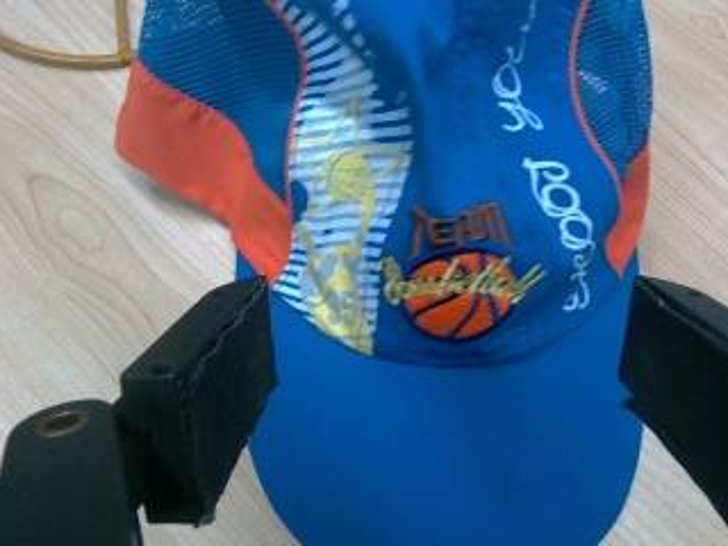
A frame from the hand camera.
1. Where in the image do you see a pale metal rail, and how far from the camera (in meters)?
No pale metal rail in view, so I can't say.
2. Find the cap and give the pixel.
[449, 283]
